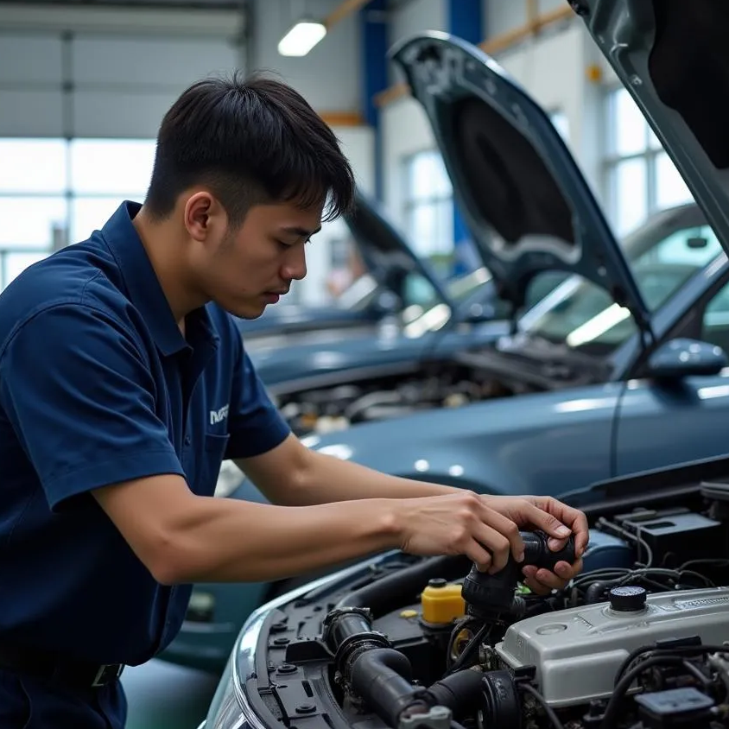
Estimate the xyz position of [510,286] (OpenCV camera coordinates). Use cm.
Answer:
(58, -31, 433)

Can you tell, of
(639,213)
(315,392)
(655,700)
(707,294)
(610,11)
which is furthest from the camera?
(639,213)

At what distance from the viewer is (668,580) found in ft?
6.60

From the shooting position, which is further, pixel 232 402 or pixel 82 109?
pixel 82 109

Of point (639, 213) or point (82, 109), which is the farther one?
point (82, 109)

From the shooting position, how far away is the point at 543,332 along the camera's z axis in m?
4.29

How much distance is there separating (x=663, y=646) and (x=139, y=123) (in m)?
15.3

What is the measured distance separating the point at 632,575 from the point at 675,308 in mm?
1719

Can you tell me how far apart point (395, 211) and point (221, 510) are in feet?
51.3

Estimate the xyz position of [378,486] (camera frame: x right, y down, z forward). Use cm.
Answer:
(3, 23, 209)

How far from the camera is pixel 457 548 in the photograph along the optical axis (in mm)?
1566

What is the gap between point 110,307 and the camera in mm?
1591

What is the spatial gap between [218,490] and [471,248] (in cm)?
651

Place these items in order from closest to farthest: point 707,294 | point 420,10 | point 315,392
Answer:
point 707,294, point 315,392, point 420,10

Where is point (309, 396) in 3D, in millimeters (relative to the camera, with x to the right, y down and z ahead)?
(-252, 145, 5007)

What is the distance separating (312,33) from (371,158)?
6.23 m

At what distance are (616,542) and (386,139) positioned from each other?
49.3 feet

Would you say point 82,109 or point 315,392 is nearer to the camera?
point 315,392

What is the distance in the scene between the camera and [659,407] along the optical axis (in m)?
3.21

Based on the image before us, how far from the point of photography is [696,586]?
2012mm

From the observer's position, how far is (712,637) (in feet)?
5.63

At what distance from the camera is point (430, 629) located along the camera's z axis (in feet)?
6.43

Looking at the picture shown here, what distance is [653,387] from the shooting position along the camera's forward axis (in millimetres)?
3302
